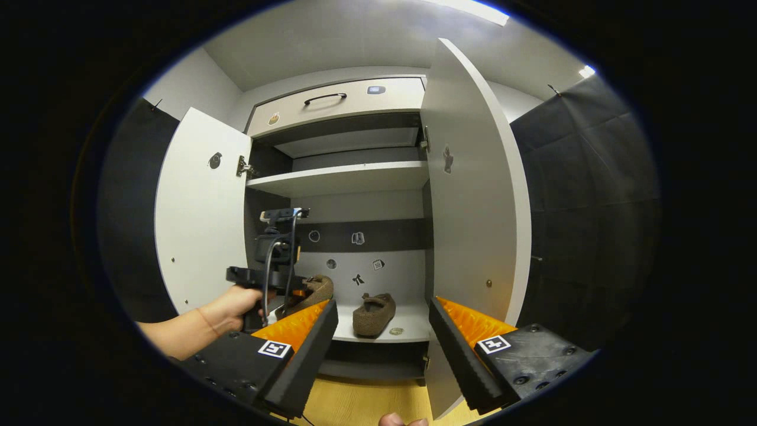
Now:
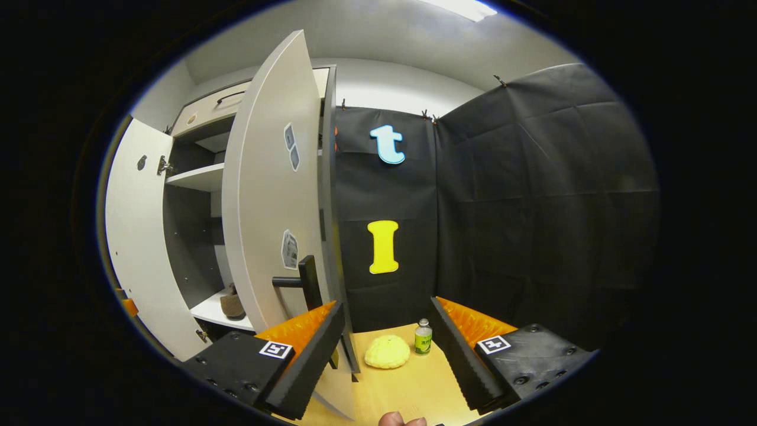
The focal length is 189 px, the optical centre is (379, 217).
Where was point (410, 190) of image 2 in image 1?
hidden
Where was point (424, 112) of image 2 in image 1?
hidden
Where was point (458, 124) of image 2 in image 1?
[524, 134]
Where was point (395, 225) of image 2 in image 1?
hidden
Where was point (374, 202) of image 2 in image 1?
hidden
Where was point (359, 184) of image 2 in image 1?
hidden
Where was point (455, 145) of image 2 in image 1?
[523, 155]
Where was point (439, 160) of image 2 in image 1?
hidden
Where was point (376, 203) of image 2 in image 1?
hidden
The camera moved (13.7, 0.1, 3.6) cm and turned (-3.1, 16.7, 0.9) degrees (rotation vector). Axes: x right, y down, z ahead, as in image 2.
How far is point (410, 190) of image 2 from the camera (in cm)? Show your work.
Match in image 1: hidden, so can't triangulate
Estimated depth ≈ 109.3 cm
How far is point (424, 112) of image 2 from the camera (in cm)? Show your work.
Match in image 1: hidden, so can't triangulate
Estimated depth ≈ 118.5 cm
